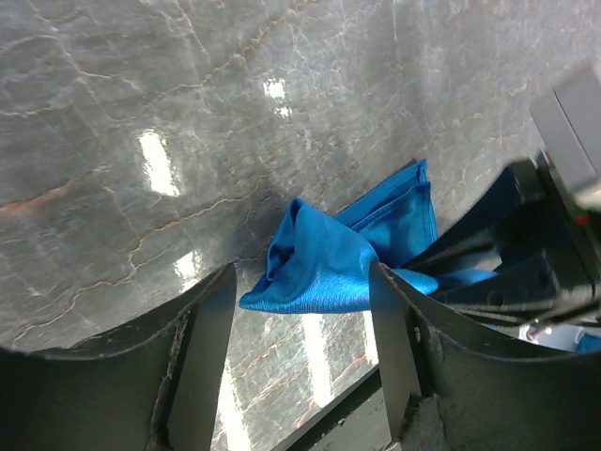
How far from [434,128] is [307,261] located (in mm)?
157

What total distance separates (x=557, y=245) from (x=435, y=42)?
159mm

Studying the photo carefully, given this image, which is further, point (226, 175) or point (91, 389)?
point (226, 175)

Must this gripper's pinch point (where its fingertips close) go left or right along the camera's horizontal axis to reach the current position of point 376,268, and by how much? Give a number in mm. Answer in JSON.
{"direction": "right", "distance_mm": 28}

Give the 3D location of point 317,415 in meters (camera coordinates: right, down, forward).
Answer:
(0.008, 0.129, 0.249)

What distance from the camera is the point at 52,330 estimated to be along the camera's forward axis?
13.5cm

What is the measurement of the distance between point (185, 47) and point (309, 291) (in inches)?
4.46

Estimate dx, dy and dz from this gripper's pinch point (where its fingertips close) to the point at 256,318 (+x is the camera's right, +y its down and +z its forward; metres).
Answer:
(-0.024, 0.031, 0.047)

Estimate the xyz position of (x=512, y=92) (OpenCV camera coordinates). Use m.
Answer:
(0.189, -0.123, 0.333)

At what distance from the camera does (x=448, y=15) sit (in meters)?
0.25

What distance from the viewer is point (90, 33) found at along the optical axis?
4.88 inches

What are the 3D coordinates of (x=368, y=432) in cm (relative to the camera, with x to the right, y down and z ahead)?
(5.0, 16.4, 29.1)

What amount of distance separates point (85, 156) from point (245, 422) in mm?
162

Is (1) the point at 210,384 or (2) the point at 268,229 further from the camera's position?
(2) the point at 268,229

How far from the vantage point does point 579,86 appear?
0.11 metres

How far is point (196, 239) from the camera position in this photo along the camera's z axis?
0.542ft

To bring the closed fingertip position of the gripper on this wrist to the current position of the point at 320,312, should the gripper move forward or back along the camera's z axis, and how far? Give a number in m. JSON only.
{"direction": "forward", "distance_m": 0.022}

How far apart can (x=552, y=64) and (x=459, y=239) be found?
0.991 ft

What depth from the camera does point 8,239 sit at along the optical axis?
121 mm

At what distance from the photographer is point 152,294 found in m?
0.16

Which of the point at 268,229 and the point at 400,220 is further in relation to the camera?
the point at 400,220

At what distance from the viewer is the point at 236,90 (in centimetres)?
16.2

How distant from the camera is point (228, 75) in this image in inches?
6.23

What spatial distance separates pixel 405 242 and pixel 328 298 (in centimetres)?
11.0

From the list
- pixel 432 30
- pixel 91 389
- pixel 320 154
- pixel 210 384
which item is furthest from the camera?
pixel 432 30

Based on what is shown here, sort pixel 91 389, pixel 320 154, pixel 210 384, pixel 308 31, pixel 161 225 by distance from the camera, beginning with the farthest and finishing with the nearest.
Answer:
1. pixel 320 154
2. pixel 308 31
3. pixel 161 225
4. pixel 210 384
5. pixel 91 389

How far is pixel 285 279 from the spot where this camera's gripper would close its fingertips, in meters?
0.03
